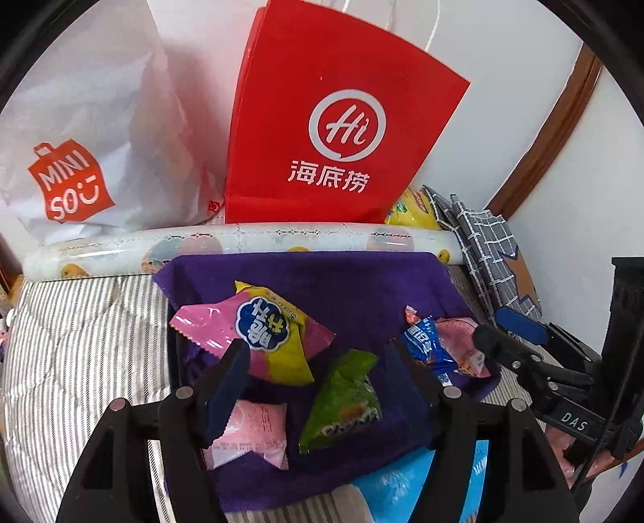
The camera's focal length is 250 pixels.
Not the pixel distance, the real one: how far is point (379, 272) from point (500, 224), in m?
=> 0.415m.
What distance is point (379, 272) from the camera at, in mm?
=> 300mm.
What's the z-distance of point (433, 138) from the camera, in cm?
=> 23.7cm.
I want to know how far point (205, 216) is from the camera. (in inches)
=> 11.0in.
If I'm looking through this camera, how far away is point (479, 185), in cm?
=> 49.7cm.
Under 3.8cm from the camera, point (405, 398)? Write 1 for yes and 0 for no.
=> 0
